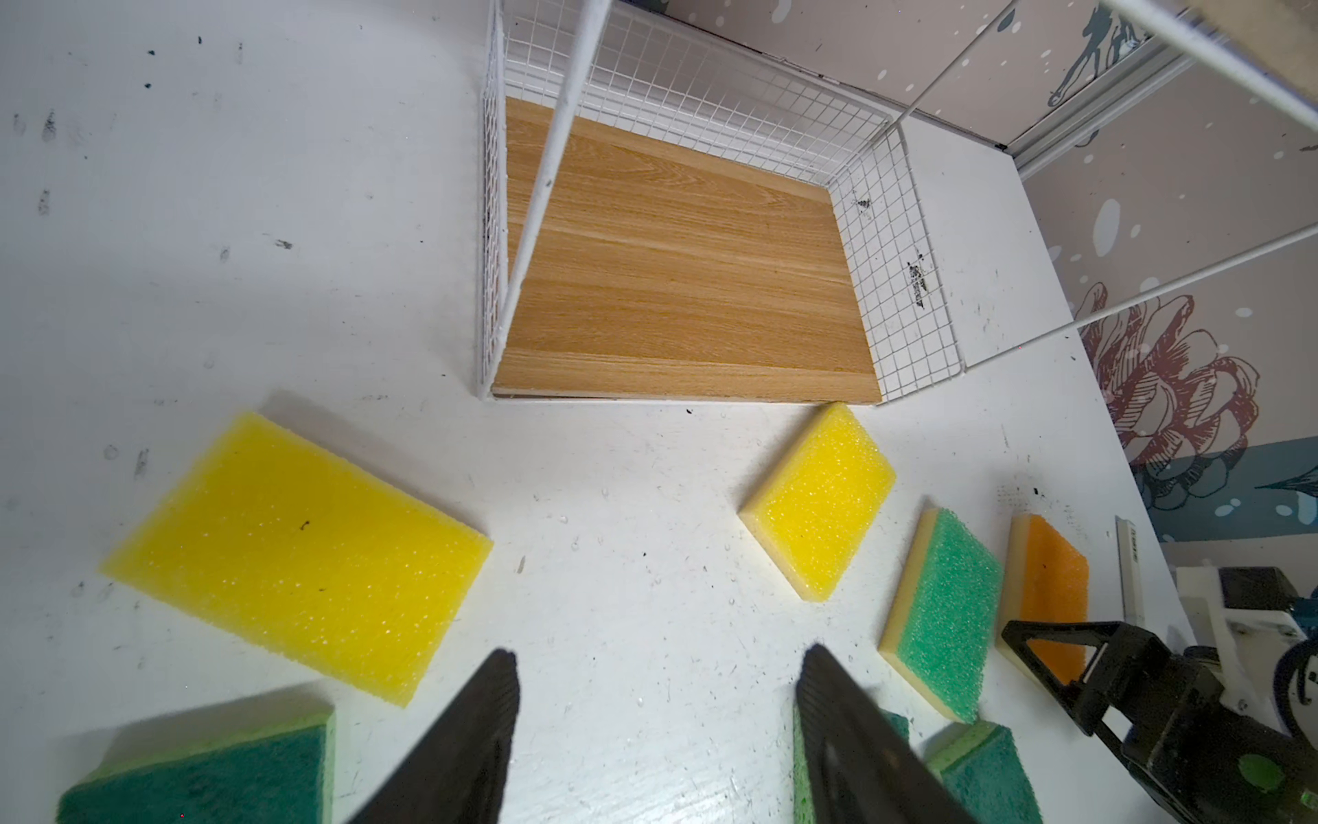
Which one is more in the foreground, the orange sponge at (1045,585) or the lighter green sponge at (935,642)?
A) the lighter green sponge
B) the orange sponge
-> A
Give me a length estimate for the lighter green sponge at (935,642).
A) 21.8 inches
B) 2.2 inches
C) 4.8 inches
D) 10.2 inches
-> C
